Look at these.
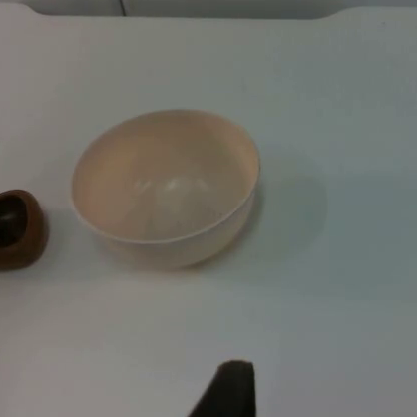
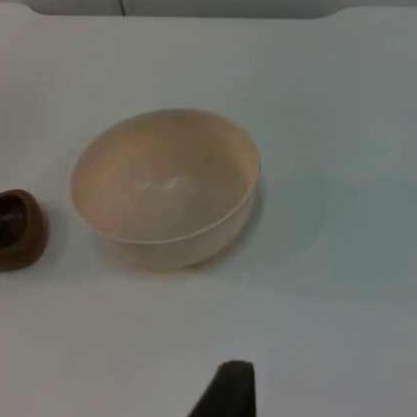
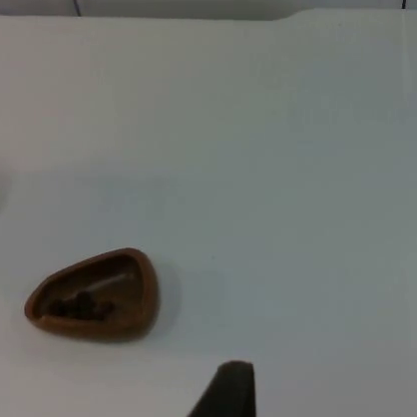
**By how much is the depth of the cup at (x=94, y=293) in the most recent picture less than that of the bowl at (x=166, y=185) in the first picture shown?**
83 mm

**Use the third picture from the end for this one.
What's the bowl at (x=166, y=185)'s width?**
~140 mm

